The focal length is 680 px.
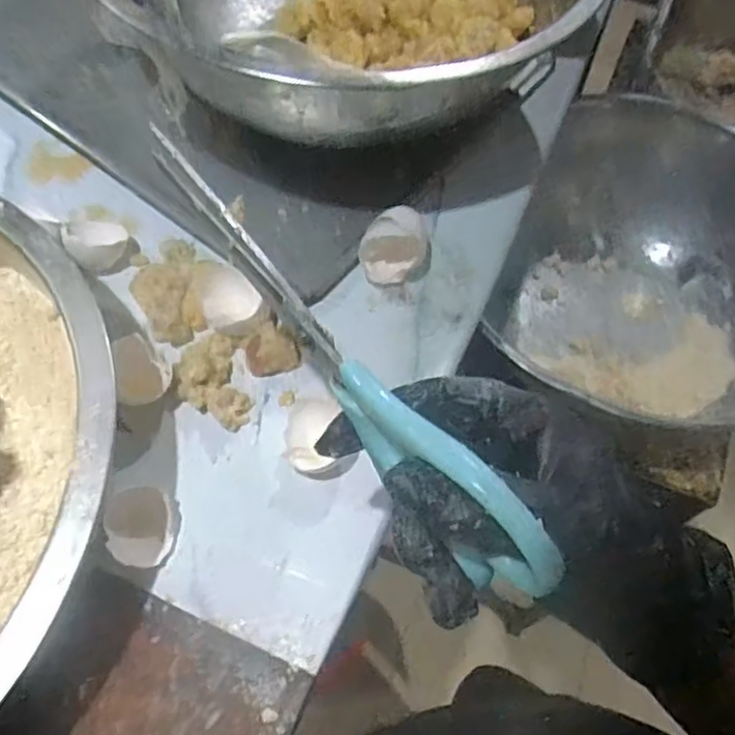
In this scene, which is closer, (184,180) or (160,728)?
(160,728)

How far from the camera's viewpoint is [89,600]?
1.163ft

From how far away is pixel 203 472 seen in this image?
39.2 cm

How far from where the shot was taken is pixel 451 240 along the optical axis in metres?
0.48

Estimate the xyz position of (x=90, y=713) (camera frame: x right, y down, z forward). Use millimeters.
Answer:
(-135, 169, 330)

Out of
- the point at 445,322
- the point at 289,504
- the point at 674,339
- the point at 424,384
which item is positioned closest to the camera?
the point at 424,384

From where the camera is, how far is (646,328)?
0.61m

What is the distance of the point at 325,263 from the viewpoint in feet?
1.49

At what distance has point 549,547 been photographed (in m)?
0.21

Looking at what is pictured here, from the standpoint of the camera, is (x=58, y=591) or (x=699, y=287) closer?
(x=58, y=591)

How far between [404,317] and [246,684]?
236mm

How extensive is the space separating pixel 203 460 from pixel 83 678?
0.410 ft

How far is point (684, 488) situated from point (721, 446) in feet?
0.16

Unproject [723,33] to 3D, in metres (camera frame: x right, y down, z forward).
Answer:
(0.406, -0.381, 0.775)

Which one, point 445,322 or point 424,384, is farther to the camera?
point 445,322

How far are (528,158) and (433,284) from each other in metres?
0.14

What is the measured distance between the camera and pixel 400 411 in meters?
0.23

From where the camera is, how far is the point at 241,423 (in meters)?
0.41

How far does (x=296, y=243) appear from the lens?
461mm

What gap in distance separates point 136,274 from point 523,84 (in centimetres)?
35.0

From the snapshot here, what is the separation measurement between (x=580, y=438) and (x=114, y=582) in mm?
256

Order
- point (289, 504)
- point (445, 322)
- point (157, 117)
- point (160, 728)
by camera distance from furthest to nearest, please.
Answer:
point (157, 117), point (445, 322), point (289, 504), point (160, 728)

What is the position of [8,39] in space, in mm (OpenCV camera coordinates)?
(-280, -255, 528)
